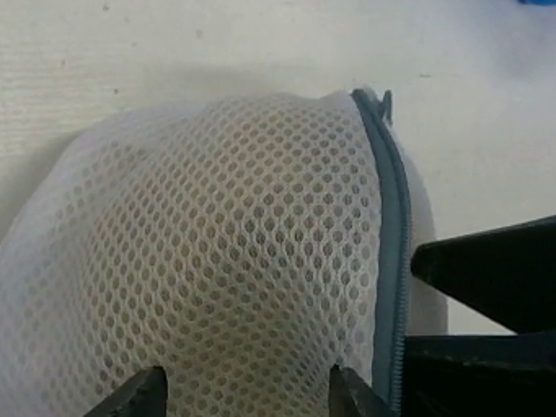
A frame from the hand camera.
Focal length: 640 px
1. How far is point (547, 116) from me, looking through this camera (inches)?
19 in.
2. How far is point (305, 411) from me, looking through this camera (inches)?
6 in.
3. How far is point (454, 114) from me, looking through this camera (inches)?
15 in.
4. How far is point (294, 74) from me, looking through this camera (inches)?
12 in.
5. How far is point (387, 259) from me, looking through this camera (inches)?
6 in.
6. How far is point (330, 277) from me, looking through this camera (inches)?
6 in.
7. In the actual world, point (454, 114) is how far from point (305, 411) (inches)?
11 in.
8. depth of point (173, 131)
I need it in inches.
8 in.
